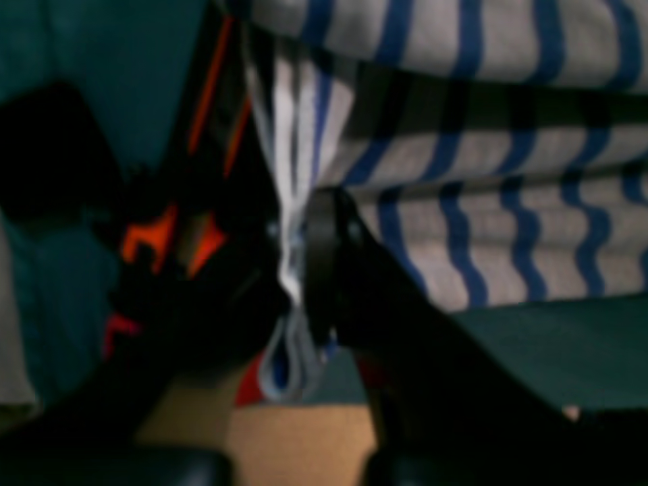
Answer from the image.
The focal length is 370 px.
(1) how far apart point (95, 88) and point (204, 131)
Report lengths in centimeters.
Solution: approximately 5 cm
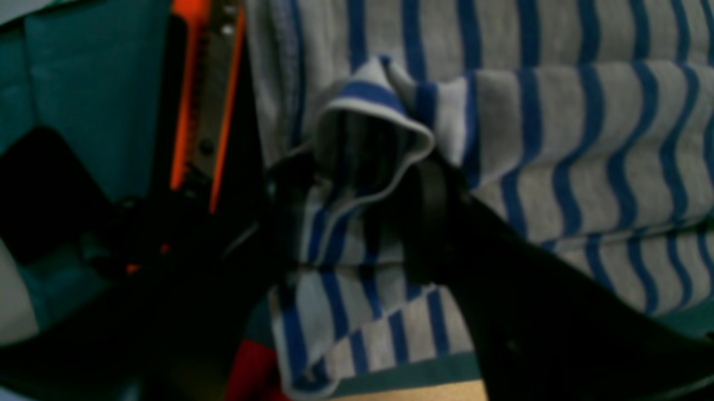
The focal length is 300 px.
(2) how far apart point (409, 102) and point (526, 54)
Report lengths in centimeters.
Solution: approximately 5 cm
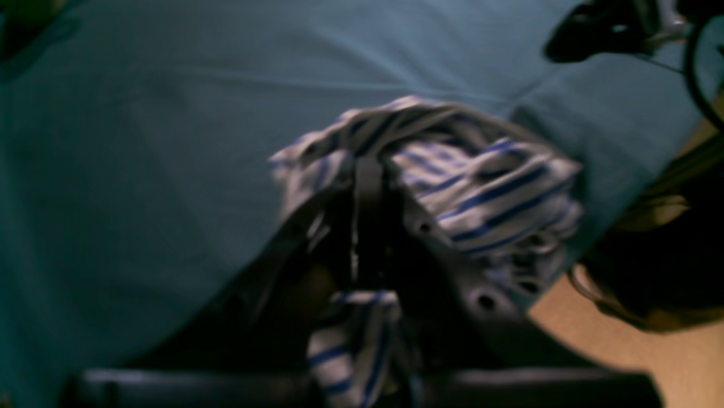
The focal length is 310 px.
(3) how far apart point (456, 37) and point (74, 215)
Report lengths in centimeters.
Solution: approximately 43 cm
